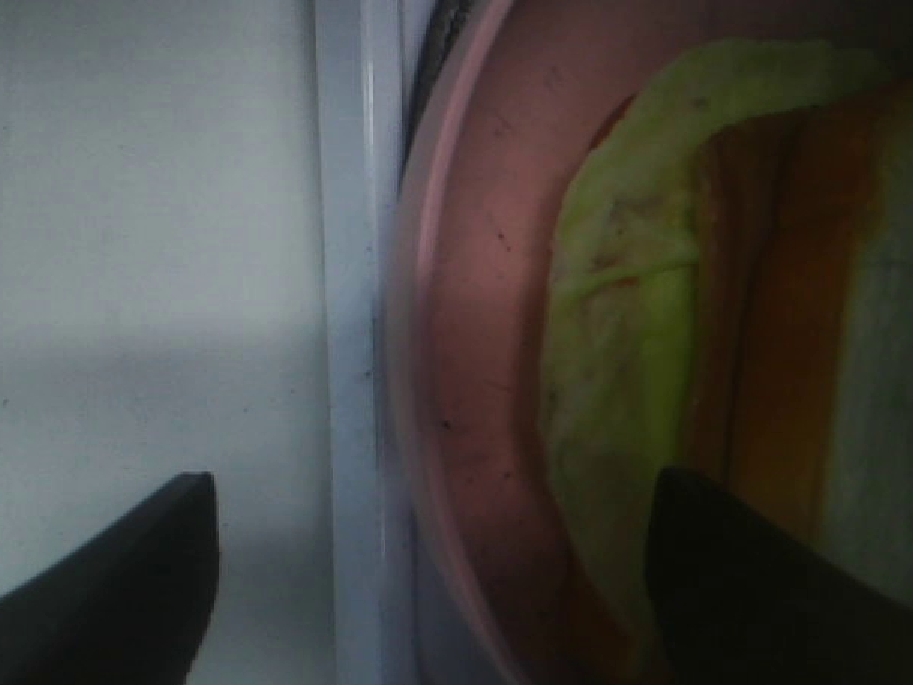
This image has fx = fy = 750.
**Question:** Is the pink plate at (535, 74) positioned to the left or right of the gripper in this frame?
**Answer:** Right.

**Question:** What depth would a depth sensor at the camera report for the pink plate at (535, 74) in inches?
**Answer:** 6.1 in.

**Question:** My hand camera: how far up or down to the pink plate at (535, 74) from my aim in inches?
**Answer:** Up 2.6 in.

